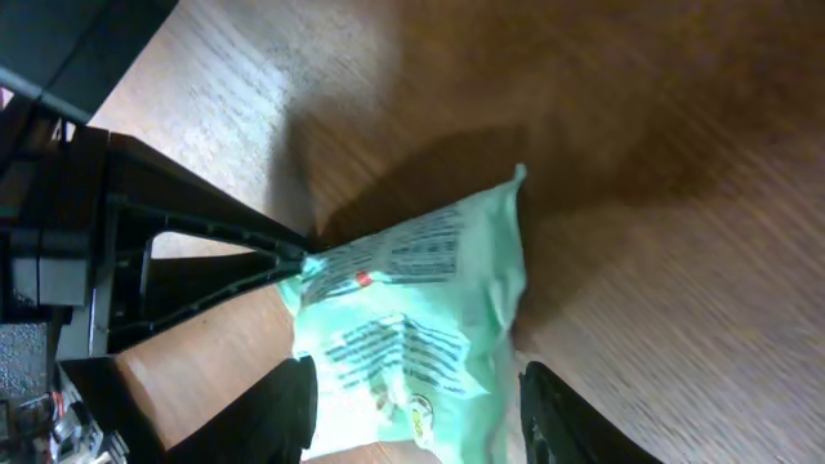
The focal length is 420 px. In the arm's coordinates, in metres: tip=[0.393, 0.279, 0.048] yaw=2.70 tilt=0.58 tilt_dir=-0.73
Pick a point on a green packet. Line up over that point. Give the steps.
Green packet: pixel (402, 298)
Going straight down, the gripper lands at: (454, 338)
Error right in the picture ≈ -0.016 m
Error up in the picture ≈ 0.008 m
Picture right, in the arm's axes = (cos(yaw), sin(yaw)) = (cos(2.70), sin(2.70)) = (-0.904, 0.427)
Picture up, in the arm's axes = (-sin(yaw), cos(yaw)) = (-0.427, -0.904)
Move = error right × picture right + error up × picture up = -0.016 × (-0.904, 0.427) + 0.008 × (-0.427, -0.904) = (0.011, -0.014) m
New position = tip + move = (0.393, 0.279) + (0.011, -0.014) = (0.404, 0.265) m
Distance to move = √(0.011² + (-0.014)²) = 0.018 m
Already lined up (within 0.02 m)? 0.018 < 0.02, so yes
